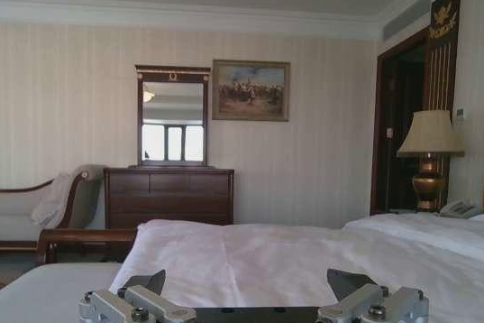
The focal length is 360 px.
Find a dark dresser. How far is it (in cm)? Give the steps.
Position in the image: (141, 194)
Edges: (105, 197), (232, 197)
Span in pixels = 232 - 105 = 127 px
Real span ≈ 111.6 cm
Depth = focal length × real span / span in pixels = 360 × 111.6 / 127 = 316.3 cm
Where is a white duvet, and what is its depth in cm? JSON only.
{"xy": [459, 260], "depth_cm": 109.3}
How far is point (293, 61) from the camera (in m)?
3.655
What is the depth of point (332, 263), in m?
1.043
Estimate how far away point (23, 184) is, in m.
3.465
